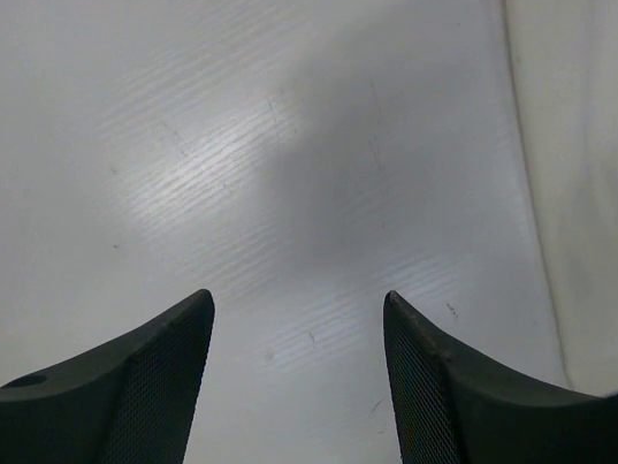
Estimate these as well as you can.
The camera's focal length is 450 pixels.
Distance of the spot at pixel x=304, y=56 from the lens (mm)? 231 millimeters.
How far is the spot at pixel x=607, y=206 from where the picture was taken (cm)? 24.8 centimeters.
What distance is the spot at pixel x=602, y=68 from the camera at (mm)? 229 millimeters.
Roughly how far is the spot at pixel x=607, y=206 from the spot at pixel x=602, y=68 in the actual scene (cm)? 7.3 centimeters.
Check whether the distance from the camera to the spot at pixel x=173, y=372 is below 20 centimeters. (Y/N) Y.
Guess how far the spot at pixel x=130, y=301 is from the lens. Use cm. 26.5 centimeters.
